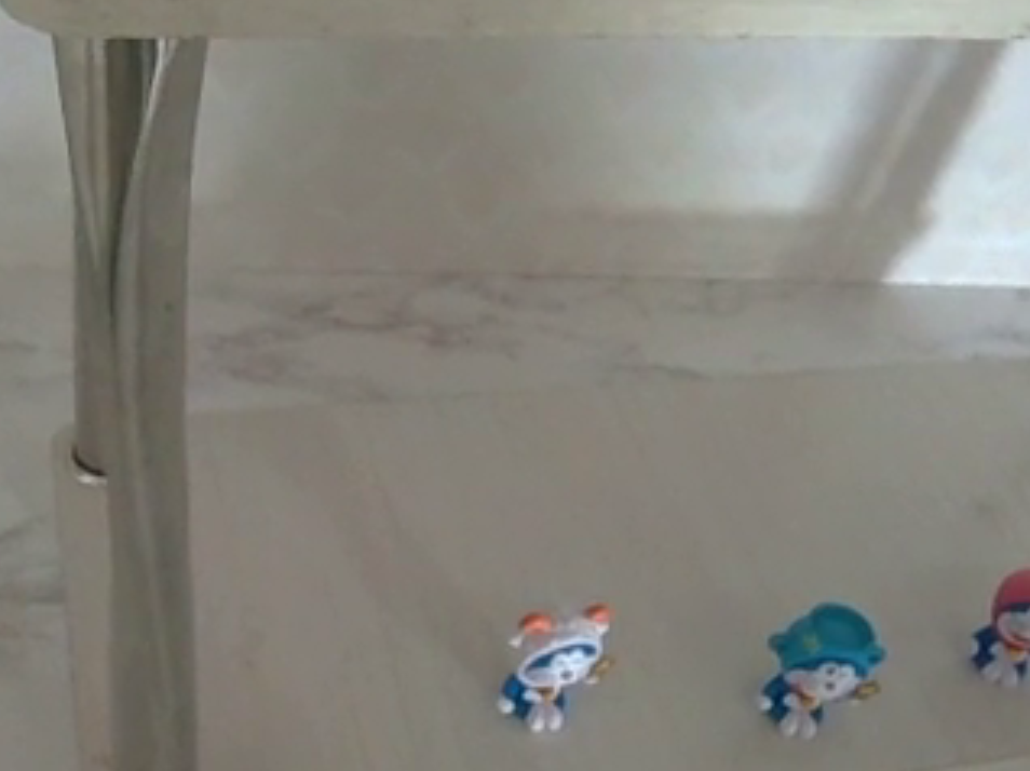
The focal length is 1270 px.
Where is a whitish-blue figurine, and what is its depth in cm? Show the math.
Pixel: (830, 652)
Opposite edges: (760, 708), (872, 631)
Size in pixels = √((872 − 760)² + (708 − 631)²) = 136 px
Real size ≈ 4.7 cm
Depth = focal length × real size ÷ size in pixels = 1270 × 4.7 ÷ 136 = 43.9 cm
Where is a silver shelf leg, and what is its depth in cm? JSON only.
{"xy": [134, 92], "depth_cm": 18.6}
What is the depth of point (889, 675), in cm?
46.1
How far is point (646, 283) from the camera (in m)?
0.707
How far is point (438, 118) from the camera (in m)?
0.614
